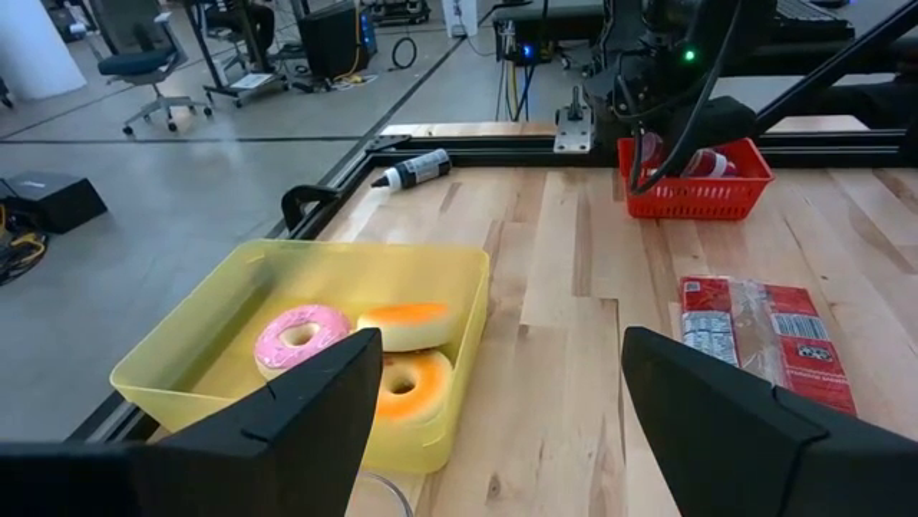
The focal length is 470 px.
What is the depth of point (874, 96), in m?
0.723
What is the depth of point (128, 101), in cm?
479.2
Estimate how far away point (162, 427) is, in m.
0.363
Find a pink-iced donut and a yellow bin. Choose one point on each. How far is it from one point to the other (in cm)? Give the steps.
Pink-iced donut: at (310, 328), depth ≈ 41.1 cm
Yellow bin: at (187, 374), depth ≈ 39.3 cm
Gap across the image ≈ 10.7 cm
Depth gap = 41.1 − 39.3 = 1.8 cm
Total distance = √(gap across the image² + depth gap²) = √(10.7² + 1.8²) = 10.9 cm
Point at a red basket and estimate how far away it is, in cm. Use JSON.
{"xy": [683, 198], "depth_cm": 50.5}
